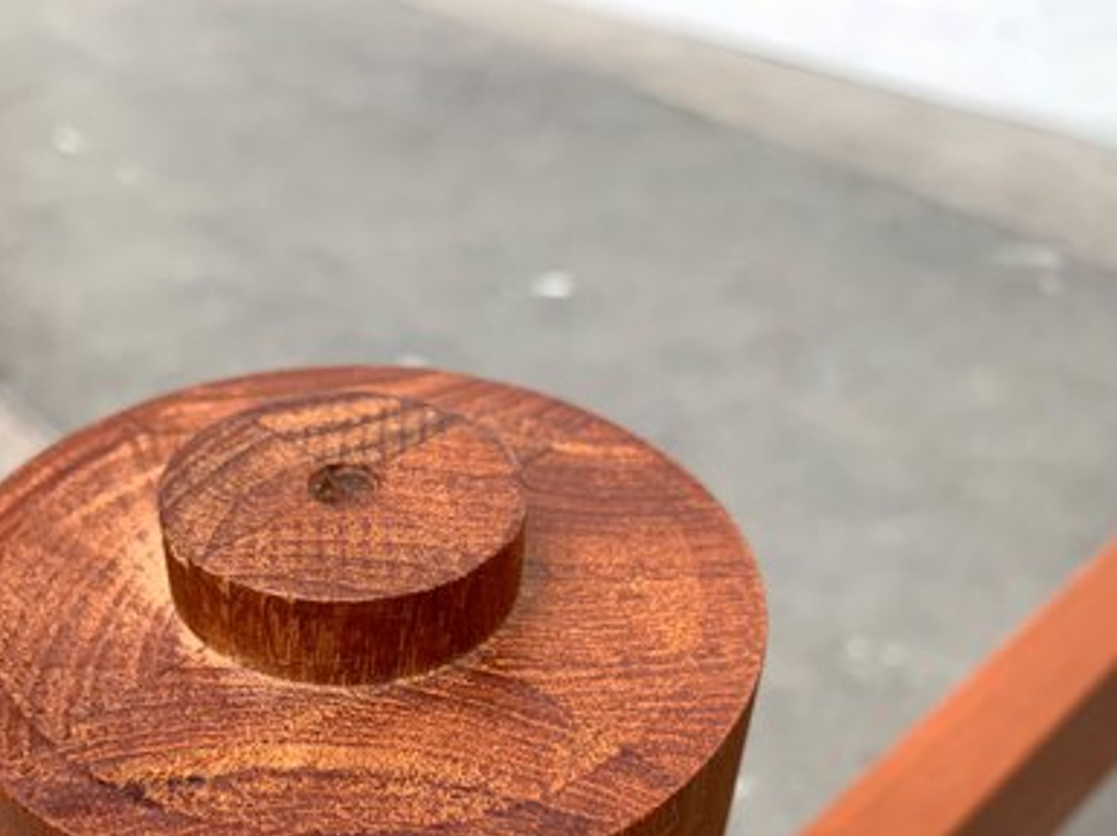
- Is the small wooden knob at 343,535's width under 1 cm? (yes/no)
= No.
